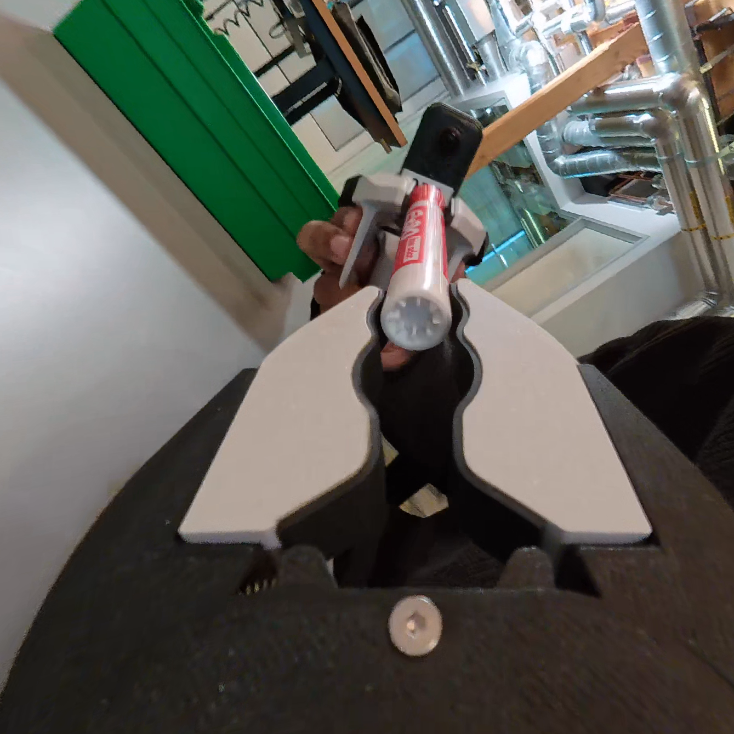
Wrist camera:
- distance between point (x=506, y=87) and point (x=86, y=284) (centimetres): 471.3
- point (x=506, y=87) range from camera (centimetres): 383.7
- camera depth of point (x=379, y=281) (centimetres): 28.3
